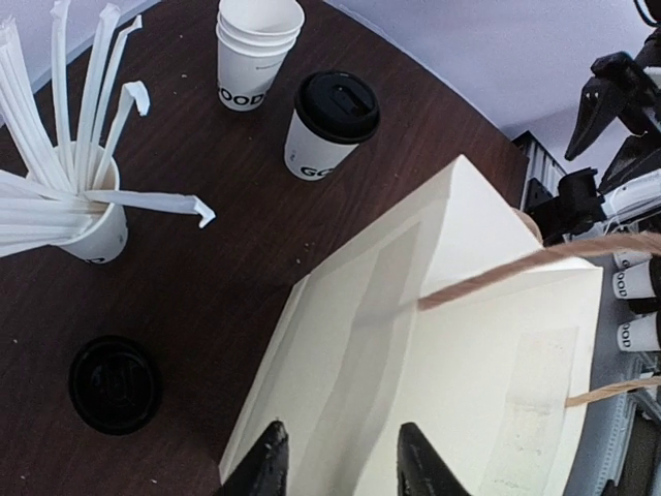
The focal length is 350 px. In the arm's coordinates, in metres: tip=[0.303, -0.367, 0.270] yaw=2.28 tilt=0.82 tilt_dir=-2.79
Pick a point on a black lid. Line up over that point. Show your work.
Black lid: pixel (116, 392)
Where the gripper would land: (251, 390)
Error right in the image ≈ -0.132 m
Error up in the image ≈ -0.013 m
Image right, in the arm's axes = (cos(yaw), sin(yaw)) = (cos(2.28), sin(2.28)) = (-0.651, 0.759)
Image up, in the arm's axes = (-sin(yaw), cos(yaw)) = (-0.759, -0.651)
Move = error right × image right + error up × image up = -0.132 × (-0.651, 0.759) + (-0.013) × (-0.759, -0.651) = (0.096, -0.092) m
New position = tip + move = (0.303, -0.367) + (0.096, -0.092) = (0.399, -0.459) m
Distance to move = √(0.096² + (-0.092)²) = 0.133 m
Already lined up (within 0.02 m)? 0.133 ≥ 0.02, so no
